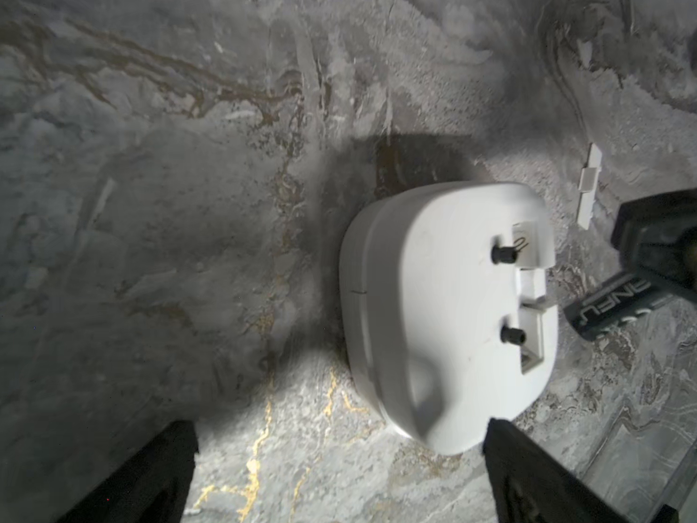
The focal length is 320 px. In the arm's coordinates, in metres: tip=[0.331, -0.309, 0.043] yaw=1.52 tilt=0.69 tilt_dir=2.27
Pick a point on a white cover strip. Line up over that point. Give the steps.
White cover strip: at (588, 186)
Going straight down, the gripper lands at: (303, 402)
Offset right in the image ≈ 0.215 m
Offset up in the image ≈ 0.098 m
Image right, in the arm's axes = (cos(yaw), sin(yaw)) = (cos(1.52), sin(1.52)) = (0.051, 0.999)
Image up, in the arm's axes = (-sin(yaw), cos(yaw)) = (-0.999, 0.051)
Move = offset right × image right + offset up × image up = 0.215 × (0.051, 0.999) + 0.098 × (-0.999, 0.051) = (-0.087, 0.220) m
Target = tip + move = (0.331, -0.309) + (-0.087, 0.220) = (0.244, -0.089) m
Distance to move = √((-0.087)² + 0.220²) = 0.237 m
Lined up before moving (within 0.02 m)? 0.237 ≥ 0.02, so no
